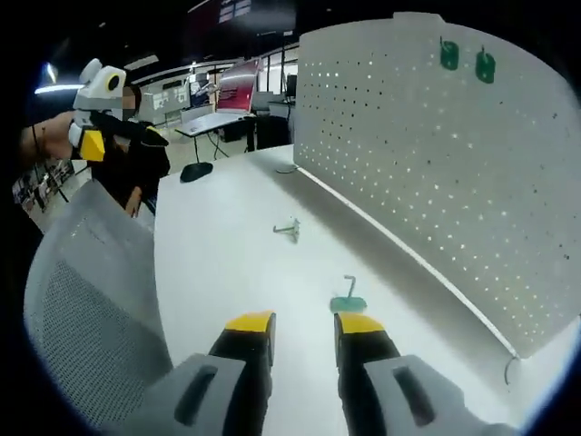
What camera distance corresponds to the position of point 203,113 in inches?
125.06

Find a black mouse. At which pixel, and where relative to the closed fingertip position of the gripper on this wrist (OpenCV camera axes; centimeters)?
(195, 170), offset (-30.4, -20.1, 33.0)

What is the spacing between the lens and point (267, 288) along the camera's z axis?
0.765 feet

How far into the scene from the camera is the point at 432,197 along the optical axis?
224 mm

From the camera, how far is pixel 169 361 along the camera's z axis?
13.8cm

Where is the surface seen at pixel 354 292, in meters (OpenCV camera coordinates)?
(0.068, 0.091, 0.234)

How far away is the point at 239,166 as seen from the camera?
1.688 ft

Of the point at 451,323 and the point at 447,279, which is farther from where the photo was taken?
the point at 447,279

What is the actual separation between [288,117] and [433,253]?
257.7 centimetres

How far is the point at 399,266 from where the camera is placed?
10.54 inches

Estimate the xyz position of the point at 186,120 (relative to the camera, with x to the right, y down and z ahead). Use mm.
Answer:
(-2364, -2101, 2995)

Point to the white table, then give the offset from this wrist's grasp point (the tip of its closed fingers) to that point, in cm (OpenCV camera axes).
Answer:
(209,245), offset (-16.0, -1.9, 15.4)

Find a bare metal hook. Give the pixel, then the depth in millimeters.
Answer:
(289,229), 320 millimeters

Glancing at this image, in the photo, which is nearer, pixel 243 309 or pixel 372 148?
pixel 243 309

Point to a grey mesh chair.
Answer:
(82, 291)

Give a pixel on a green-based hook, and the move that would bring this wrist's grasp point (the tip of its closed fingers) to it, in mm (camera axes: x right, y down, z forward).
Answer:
[347, 300], offset (45, 41, 96)

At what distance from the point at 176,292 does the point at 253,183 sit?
304 millimetres

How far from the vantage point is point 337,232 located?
1.053ft

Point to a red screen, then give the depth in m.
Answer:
[238,77], 0.610 m

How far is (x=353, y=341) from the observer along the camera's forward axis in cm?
7.2

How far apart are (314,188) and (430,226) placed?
0.26 m

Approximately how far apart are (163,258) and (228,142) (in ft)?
11.92

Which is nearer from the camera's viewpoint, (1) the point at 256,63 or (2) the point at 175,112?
(1) the point at 256,63
